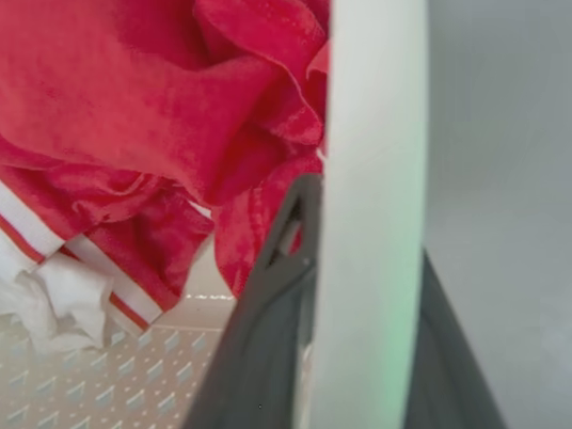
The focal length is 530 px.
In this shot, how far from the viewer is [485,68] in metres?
0.26

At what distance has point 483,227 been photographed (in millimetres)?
277

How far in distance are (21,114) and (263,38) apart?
0.08 metres

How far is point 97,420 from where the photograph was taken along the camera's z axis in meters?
0.22

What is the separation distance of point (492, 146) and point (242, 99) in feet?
0.53

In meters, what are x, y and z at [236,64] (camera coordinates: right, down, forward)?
(-0.016, -0.046, 0.161)

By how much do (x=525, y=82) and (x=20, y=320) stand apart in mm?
265

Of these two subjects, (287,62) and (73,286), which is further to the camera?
(73,286)

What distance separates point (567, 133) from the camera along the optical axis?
0.26 meters

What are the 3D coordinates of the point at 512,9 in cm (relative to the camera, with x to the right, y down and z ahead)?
(11.2, -10.2, 24.6)

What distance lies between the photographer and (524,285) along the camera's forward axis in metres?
0.27

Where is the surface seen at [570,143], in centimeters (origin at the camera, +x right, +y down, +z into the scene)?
(14.6, -3.6, 25.7)

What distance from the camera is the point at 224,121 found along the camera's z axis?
0.16 metres

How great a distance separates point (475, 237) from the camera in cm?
28.0

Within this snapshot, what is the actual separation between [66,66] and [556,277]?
0.801ft

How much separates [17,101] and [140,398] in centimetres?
13.0

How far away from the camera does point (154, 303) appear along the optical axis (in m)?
0.24

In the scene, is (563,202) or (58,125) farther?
(563,202)

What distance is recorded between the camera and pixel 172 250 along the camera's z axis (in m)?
0.24

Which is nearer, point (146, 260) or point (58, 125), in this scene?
point (58, 125)

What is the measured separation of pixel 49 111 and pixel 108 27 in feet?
0.10
